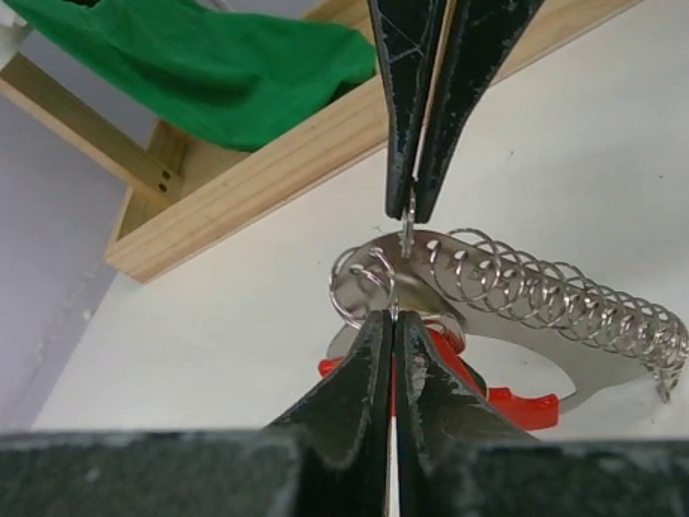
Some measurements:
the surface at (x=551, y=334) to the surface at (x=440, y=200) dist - 23.3cm
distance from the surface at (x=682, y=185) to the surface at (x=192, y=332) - 40.0cm
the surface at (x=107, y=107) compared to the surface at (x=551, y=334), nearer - the surface at (x=551, y=334)
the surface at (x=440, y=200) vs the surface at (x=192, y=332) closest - the surface at (x=440, y=200)
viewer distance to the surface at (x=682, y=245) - 27.8cm
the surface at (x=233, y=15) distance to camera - 66.9cm
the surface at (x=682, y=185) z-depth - 29.6cm
